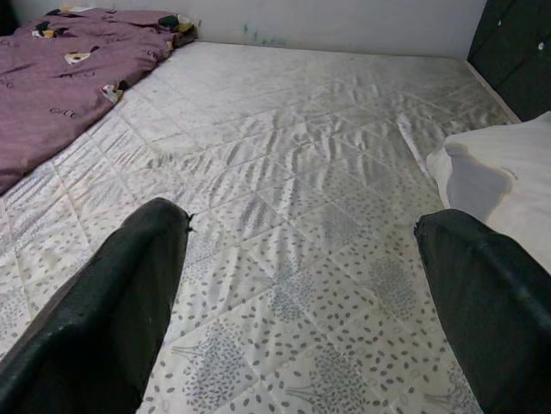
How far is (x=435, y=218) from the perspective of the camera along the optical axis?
96mm

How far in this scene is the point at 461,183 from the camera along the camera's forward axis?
1.931 feet

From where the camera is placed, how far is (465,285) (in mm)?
80

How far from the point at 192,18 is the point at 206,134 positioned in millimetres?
814

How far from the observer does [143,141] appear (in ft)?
2.703

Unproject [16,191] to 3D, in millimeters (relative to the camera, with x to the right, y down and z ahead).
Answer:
(-493, -26, 674)

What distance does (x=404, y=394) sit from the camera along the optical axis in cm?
40.7

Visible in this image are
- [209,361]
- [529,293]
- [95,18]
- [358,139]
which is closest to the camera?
[529,293]

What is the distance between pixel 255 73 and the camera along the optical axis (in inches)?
46.16

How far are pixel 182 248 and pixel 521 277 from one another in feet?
0.262

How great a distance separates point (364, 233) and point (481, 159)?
0.224 m

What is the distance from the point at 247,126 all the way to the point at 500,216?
600 mm

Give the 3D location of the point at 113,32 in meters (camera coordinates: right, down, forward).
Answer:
(-0.602, -0.642, 1.312)

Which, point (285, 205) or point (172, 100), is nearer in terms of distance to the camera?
point (285, 205)

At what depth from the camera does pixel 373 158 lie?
0.794 meters

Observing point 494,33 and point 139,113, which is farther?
point 494,33

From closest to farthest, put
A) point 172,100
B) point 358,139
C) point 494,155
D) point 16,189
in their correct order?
point 494,155 → point 16,189 → point 358,139 → point 172,100

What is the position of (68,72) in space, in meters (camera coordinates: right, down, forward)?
(-0.625, -0.399, 1.067)

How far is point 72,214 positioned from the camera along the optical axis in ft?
2.055

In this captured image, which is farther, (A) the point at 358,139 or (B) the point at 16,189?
(A) the point at 358,139

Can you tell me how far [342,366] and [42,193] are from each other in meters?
0.616

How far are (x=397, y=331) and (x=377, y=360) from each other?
0.054m

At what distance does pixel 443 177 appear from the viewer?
2.140 feet
